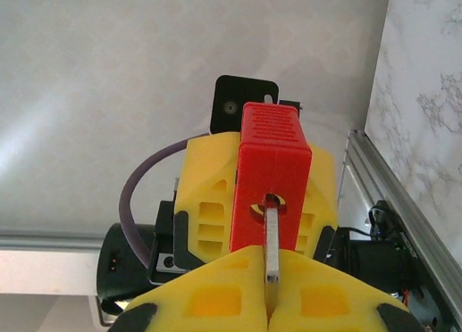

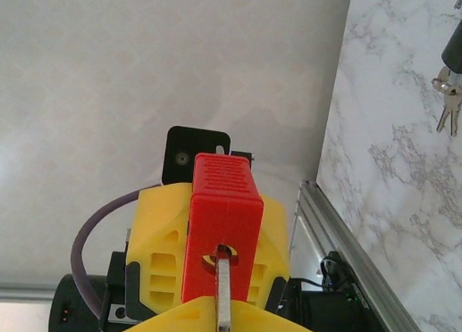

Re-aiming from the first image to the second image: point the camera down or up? up
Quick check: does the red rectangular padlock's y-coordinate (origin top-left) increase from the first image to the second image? yes
